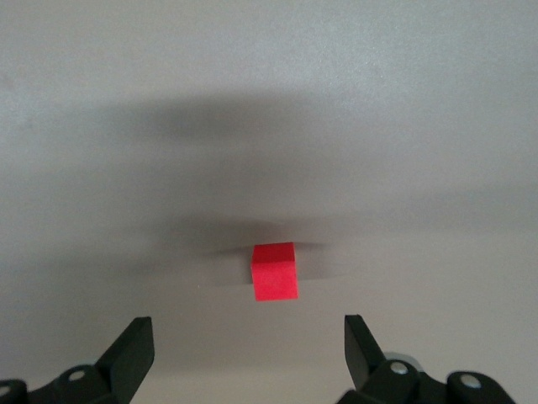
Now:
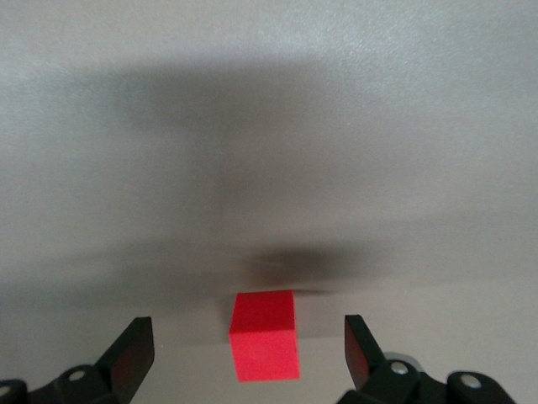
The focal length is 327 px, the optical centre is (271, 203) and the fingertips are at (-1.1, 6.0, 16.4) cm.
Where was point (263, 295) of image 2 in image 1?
[271, 246]
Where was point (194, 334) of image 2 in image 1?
[220, 276]
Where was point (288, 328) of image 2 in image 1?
[291, 260]
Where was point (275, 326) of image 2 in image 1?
[280, 259]
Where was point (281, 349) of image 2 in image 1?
[285, 275]
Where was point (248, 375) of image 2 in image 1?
[262, 295]
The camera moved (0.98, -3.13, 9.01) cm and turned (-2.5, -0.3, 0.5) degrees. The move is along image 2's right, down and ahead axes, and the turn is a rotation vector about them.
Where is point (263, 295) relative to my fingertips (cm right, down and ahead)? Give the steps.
Same point in image 1: (271, 246)
Lens distortion: small
Without the rotation = (271, 246) rotated by (2.5, 0.3, -0.5) degrees = (273, 232)
Parallax in y = 232 − 295 = -63 px
Pixels from centre = 232 − 203 = 29 px
Depth = (focal length × move down − pixels from centre × move ahead) ÷ parallax = (327 × (-3.13) − 29 × 9.01) ÷ (-63) = (-1023.51 − 261.29) ÷ (-63) = -1284.8 ÷ (-63) = 20.4 cm
Right of the camera = (x − centre x) × depth ÷ focal length = (263 − 271) × 20.4 ÷ 327 = -0.5 cm
Down from the camera = (y − centre y) × depth ÷ focal length = (295 − 203) × 20.4 ÷ 327 = 5.7 cm
From the fingertips = (right, down, depth) − fingertips = (-0.5, 5.7, 20.4) − (-1.1, 6.0, 16.4) = (0.6, -0.3, 4.0) cm
Between the fingers? no
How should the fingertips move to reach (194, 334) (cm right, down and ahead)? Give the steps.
Same point in image 1: (220, 276)
Lens distortion: small
Without the rotation = (220, 276) rotated by (2.5, 0.3, -0.5) degrees = (223, 262)
Parallax in y = 262 − 334 = -72 px
Pixels from centre = 262 − 203 = 59 px
Depth = (focal length × move down − pixels from centre × move ahead) ÷ parallax = (327 × (-3.13) − 59 × 9.01) ÷ (-72) = (-1023.51 − 531.59) ÷ (-72) = -1555.1 ÷ (-72) = 21.6 cm
Right of the camera = (x − centre x) × depth ÷ focal length = (194 − 271) × 21.6 ÷ 327 = -5.1 cm
Down from the camera = (y − centre y) × depth ÷ focal length = (334 − 203) × 21.6 ÷ 327 = 8.7 cm
From the fingertips = (right, down, depth) − fingertips = (-5.1, 8.7, 21.6) − (-1.1, 6.0, 16.4) = (-4.0, 2.7, 5.2) cm
Between the fingers? no
